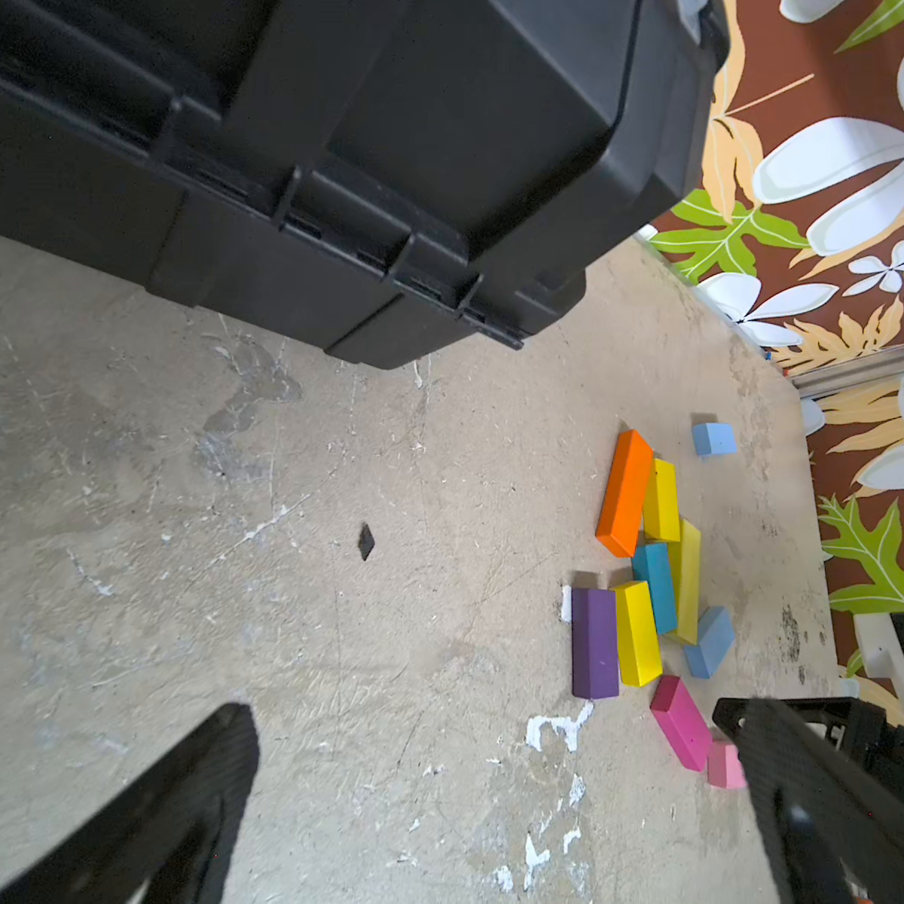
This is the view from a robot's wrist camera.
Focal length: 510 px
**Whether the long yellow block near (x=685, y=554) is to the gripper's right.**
Yes

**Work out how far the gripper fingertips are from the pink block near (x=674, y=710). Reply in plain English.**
The gap between the jaw tips and the pink block near (x=674, y=710) is about 12.5 in.

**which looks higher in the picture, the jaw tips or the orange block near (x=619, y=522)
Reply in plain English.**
The orange block near (x=619, y=522) is higher in the picture.

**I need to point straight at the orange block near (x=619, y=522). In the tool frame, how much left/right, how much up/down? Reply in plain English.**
The in-plane displacement from the gripper axis to the orange block near (x=619, y=522) amounts to 3.1 in right and 4.7 in down.

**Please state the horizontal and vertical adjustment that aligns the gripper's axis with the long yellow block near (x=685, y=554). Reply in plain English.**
The alignment correction needed for the long yellow block near (x=685, y=554) in gripper coordinates is 5.7 in right and 6.8 in down.

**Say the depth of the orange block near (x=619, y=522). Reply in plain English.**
The orange block near (x=619, y=522) lies at roughly 14.1 in from the camera.

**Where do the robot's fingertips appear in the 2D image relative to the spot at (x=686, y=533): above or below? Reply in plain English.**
In the 2D image, the robot's fingertips are below the spot at (x=686, y=533).

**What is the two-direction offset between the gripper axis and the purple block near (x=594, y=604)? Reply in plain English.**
The in-plane displacement from the gripper axis to the purple block near (x=594, y=604) amounts to 2.2 in right and 5.5 in down.

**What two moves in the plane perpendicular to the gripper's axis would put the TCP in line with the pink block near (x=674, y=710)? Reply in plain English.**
Aligning the claw with the pink block near (x=674, y=710) in the gripper frame takes 4.7 in right and 9.2 in down.

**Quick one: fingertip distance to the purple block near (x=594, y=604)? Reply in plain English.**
Measured at the fingertips, my distance to the purple block near (x=594, y=604) is 9.3 in.

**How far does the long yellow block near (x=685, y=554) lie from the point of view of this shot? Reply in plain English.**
The long yellow block near (x=685, y=554) has a depth from the camera of 16.2 in.

